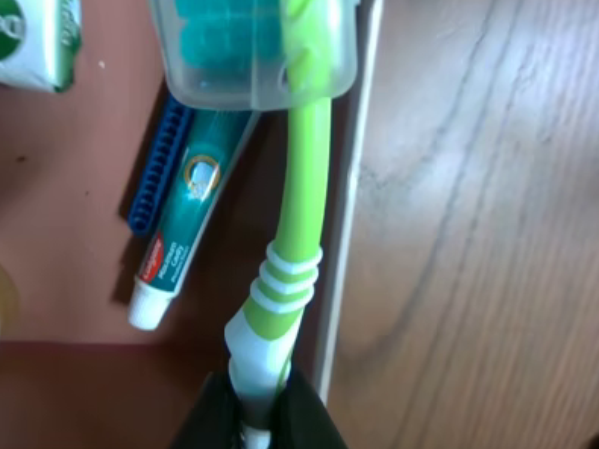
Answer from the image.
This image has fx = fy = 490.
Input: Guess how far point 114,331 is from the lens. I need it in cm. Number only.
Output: 24
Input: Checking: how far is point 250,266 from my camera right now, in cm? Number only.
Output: 24
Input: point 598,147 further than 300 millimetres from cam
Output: No
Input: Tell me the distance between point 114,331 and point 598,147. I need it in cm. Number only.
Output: 25
